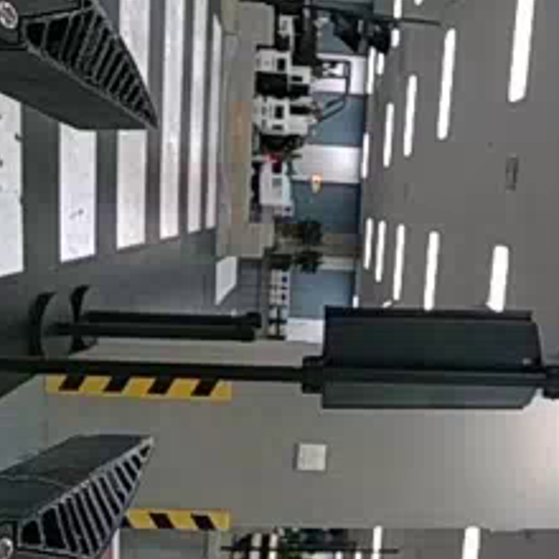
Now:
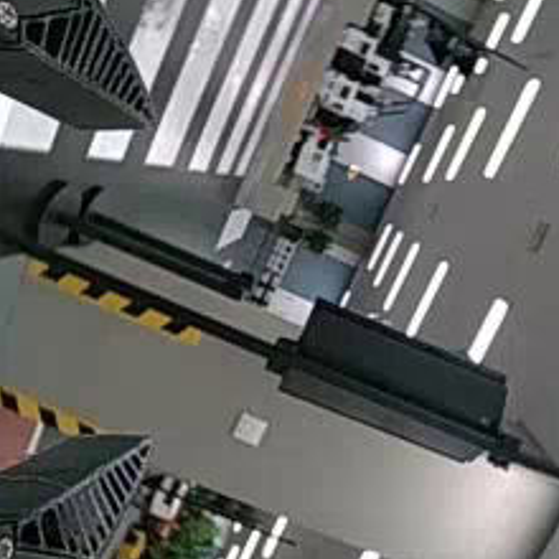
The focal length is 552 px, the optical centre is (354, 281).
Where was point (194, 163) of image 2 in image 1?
[164, 231]
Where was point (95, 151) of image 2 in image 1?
[66, 254]
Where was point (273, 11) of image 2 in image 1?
[182, 63]
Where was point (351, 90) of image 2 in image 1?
[284, 107]
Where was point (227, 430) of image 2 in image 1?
[290, 466]
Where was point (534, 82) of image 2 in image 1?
[451, 32]
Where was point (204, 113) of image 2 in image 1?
[155, 180]
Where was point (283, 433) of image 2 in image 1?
[343, 448]
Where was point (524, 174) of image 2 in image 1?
[474, 120]
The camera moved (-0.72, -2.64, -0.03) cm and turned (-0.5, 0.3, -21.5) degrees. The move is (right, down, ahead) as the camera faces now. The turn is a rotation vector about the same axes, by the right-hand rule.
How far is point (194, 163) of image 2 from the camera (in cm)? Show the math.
Match in image 1: (164, 231)
Lens distortion: small
Without the rotation = (164, 231) rotated by (0.5, -0.3, 21.5) degrees = (193, 159)
Shift in y = 159 − 163 = -4 px, too small to triangulate
Depth ≈ 408.6 cm
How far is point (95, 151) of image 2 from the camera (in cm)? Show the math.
Match in image 1: (66, 254)
Lens distortion: small
Without the rotation = (66, 254) rotated by (0.5, -0.3, 21.5) degrees = (93, 145)
Shift in y = 145 − 151 = -6 px, too small to triangulate
Depth ≈ 244.6 cm
